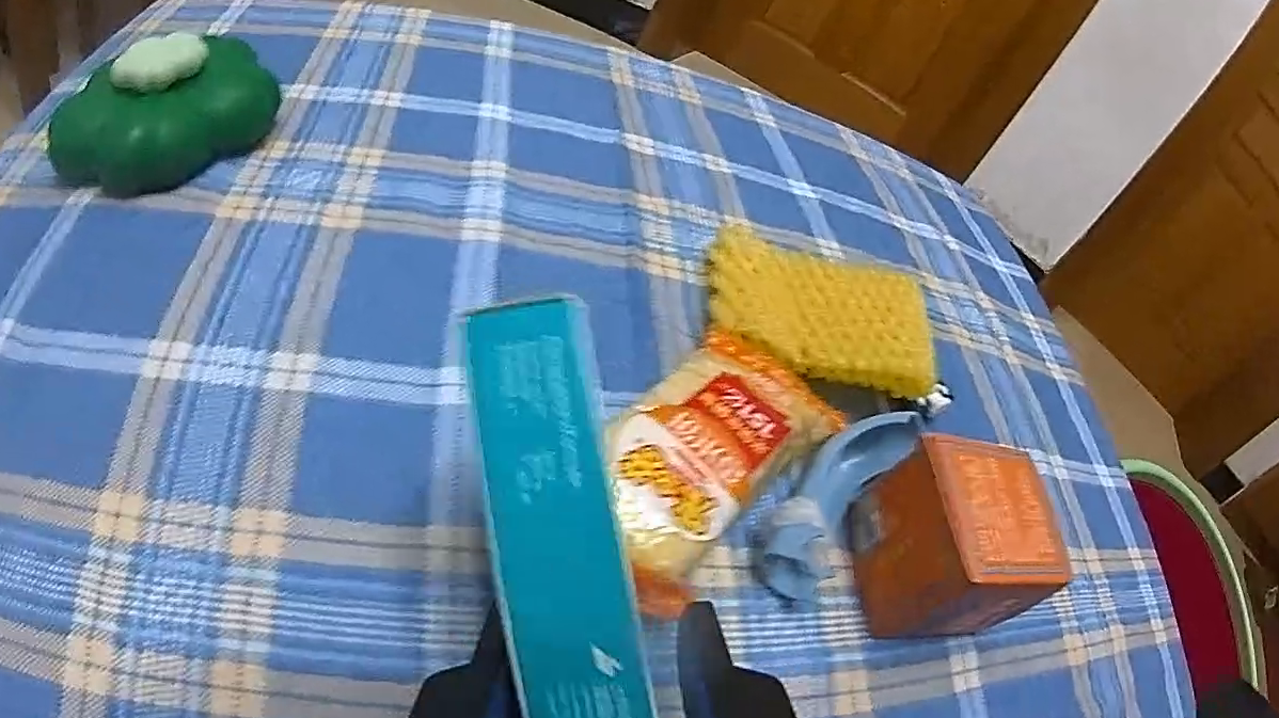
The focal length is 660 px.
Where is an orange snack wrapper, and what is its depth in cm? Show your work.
Pixel: (716, 430)
Edges: (625, 411), (742, 512)
Size in the image = √((742 − 625)² + (512 − 411)²) = 155 px
Physical size ≈ 3.8 cm
Distance from the camera = focal length × physical size / size in the image = 660 × 3.8 / 155 = 16.2 cm
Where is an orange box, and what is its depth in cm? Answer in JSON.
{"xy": [953, 536], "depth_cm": 14.7}
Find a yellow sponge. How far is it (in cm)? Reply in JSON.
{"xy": [853, 323], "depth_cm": 21.1}
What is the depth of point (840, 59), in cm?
159.3
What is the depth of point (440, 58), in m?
0.271
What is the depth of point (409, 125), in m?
0.234
